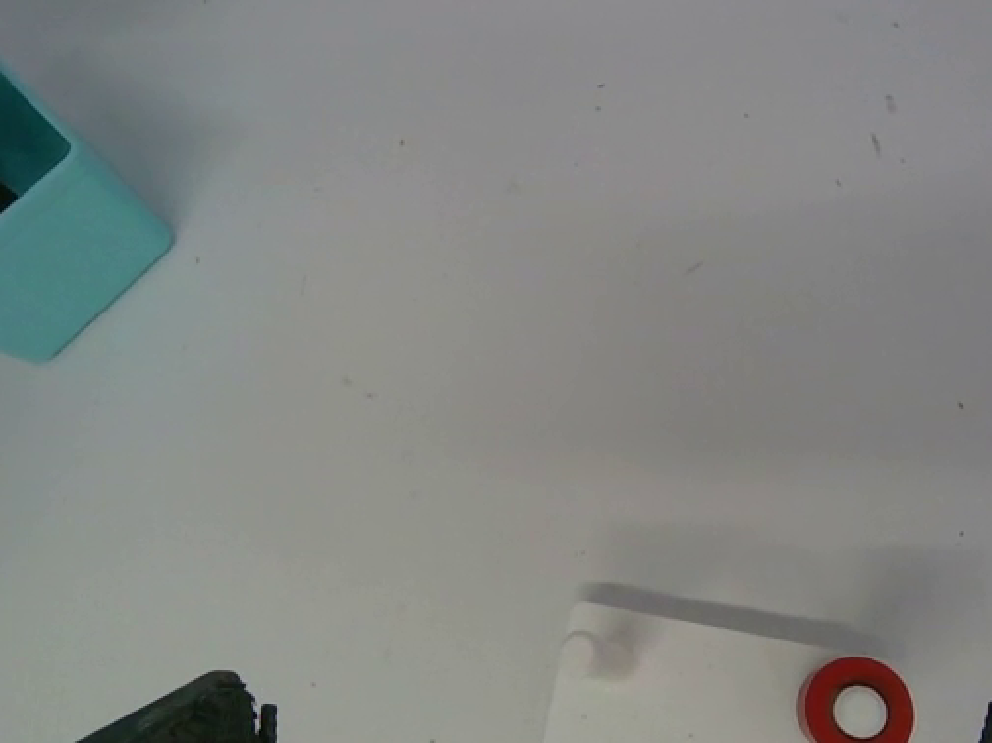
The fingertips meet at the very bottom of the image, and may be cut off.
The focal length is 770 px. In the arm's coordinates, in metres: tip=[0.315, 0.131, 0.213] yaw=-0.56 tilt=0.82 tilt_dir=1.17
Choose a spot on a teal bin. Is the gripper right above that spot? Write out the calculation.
Teal bin: pixel (69, 236)
Spot straight below the gripper: (704, 727)
Offset right in the picture: about -0.275 m
Offset up in the picture: about 0.210 m
Picture right, in the arm's axes = (cos(yaw), sin(yaw)) = (cos(-0.56), sin(-0.56)) = (0.847, -0.531)
Picture up, in the arm's axes = (-sin(yaw), cos(yaw)) = (0.531, 0.847)
Move = offset right * picture right + offset up * picture up = -0.275 * (0.847, -0.531) + 0.210 * (0.531, 0.847) = (-0.121, 0.324) m
New position = tip + move = (0.315, 0.131) + (-0.121, 0.324) = (0.194, 0.455) m
Length of the move = sqrt((-0.121)^2 + 0.324^2) = 0.346 m
Lined up (within 0.02 m)? 0.346 >= 0.02, so no
